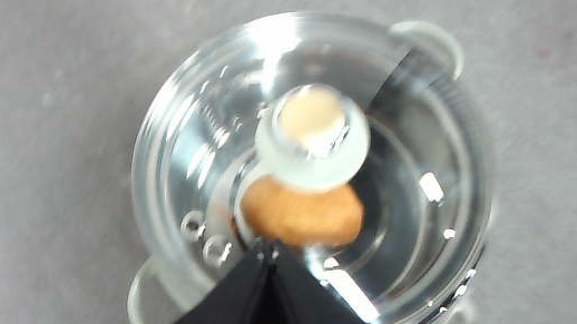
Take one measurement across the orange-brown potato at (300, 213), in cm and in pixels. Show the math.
True size: about 9.0 cm
Opposite edges: (241, 207), (362, 220)
Size in the image = sqrt((362 - 241)^2 + (220 - 207)^2) = 122 px
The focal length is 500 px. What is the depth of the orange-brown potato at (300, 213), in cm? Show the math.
Distance from the camera = focal length * true size / size in the image = 500 * 9.0 / 122 = 36.9 cm
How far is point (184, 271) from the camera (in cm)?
32.1
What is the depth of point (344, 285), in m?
0.408
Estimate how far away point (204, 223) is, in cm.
32.9
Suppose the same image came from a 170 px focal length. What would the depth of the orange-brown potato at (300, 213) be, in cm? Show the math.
Distance from the camera = focal length * true size / size in the image = 170 * 9.0 / 122 = 12.5 cm
